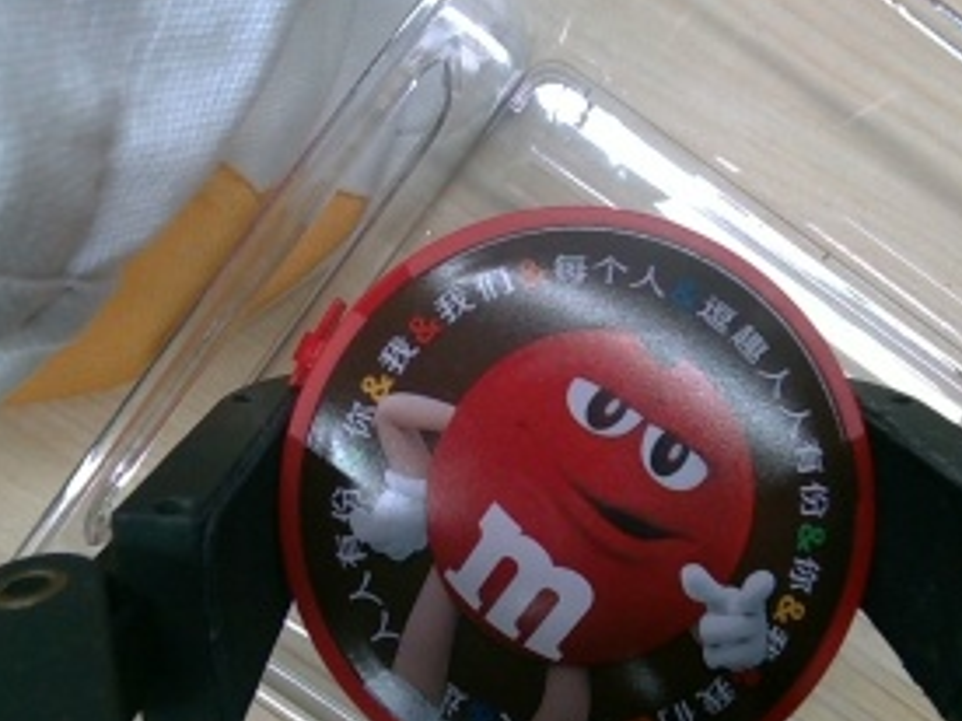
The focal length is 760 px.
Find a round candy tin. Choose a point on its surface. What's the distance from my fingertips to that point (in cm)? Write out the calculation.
Where the fingertips would meet: at (555, 418), depth ≈ 11.2 cm
Round candy tin: at (575, 484), depth ≈ 7.0 cm
Forward = object depth − fingertip depth = 7.0 − 11.2 = -4.2 cm
Right of the fingertips ≈ -0.1 cm
Down from the fingertips ≈ 0.4 cm
Total distance = √(forward² + right² + down²) = √((-4.2)² + (-0.1)² + 0.4²) = 4.2 cm
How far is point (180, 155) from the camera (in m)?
0.081
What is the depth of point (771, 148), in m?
0.173
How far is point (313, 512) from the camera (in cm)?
7.3
